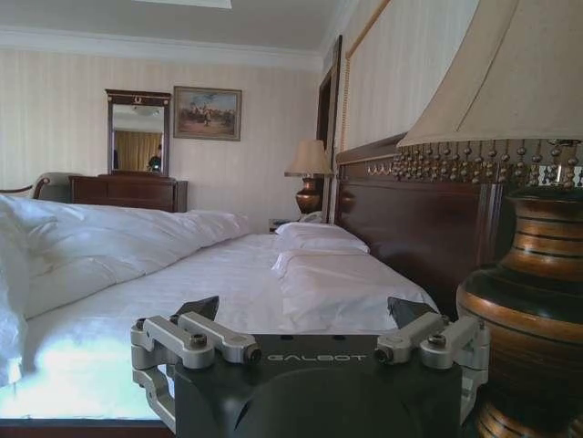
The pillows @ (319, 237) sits 1.9 m from the camera.
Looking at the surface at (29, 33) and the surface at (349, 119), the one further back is the surface at (29, 33).
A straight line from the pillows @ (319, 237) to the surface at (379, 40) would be 1.2 m long.
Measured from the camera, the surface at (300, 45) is 4.1 m away.
